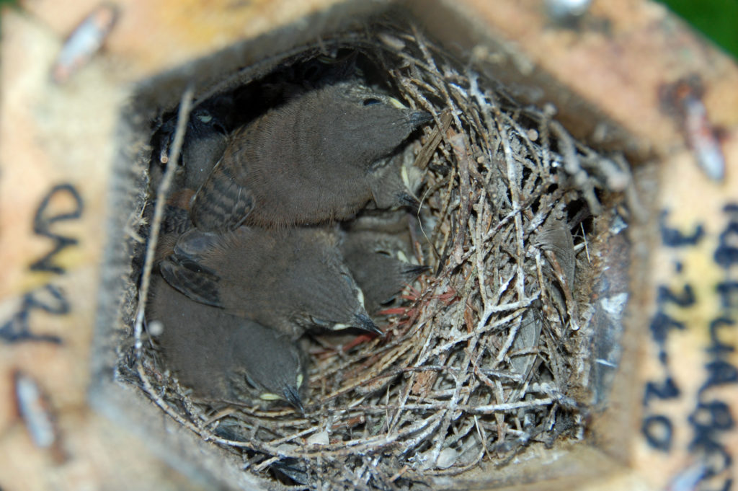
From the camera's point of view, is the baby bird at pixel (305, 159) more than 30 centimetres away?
No
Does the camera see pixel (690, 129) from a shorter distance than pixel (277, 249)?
Yes
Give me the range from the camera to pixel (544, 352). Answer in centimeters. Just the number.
17.6
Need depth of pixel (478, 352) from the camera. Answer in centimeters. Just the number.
17.9
